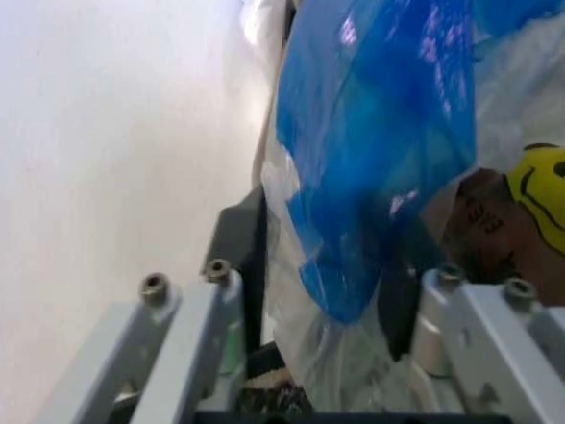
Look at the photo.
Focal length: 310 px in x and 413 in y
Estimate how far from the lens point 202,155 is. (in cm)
Approximately 40.9 centimetres

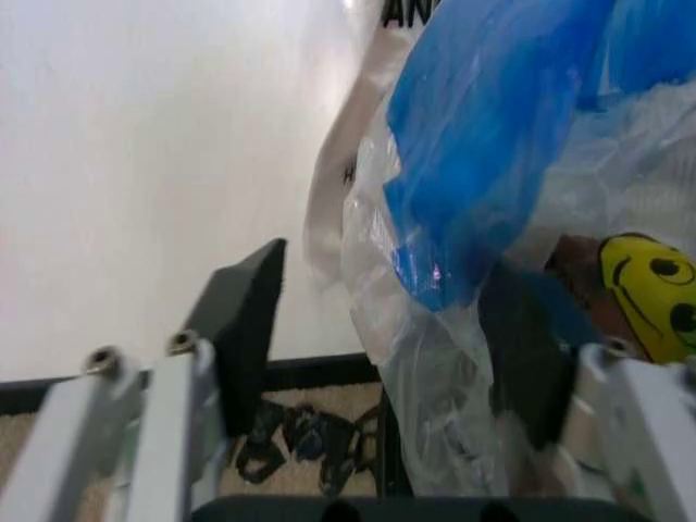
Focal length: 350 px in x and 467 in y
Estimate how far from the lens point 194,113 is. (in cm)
Approximately 38.2 centimetres

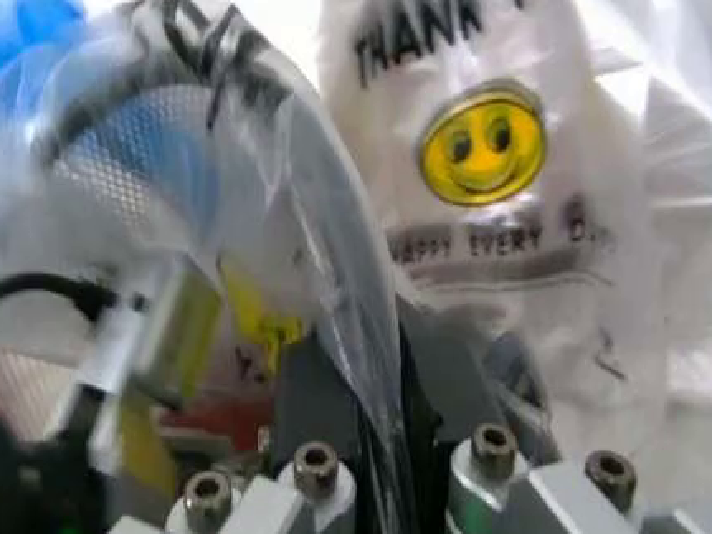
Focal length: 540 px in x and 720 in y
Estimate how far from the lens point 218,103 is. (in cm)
Approximately 11.8 centimetres

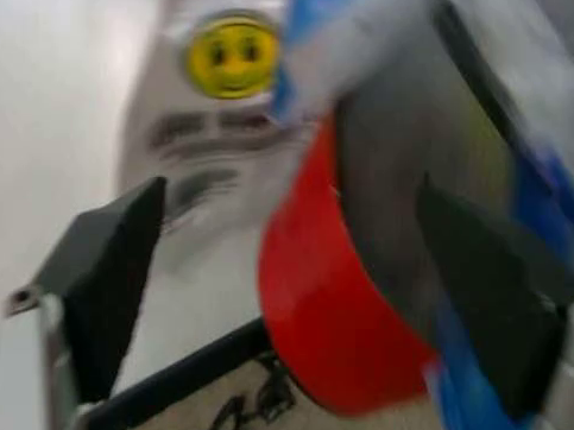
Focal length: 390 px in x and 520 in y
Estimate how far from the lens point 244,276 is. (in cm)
Approximately 53.9 centimetres

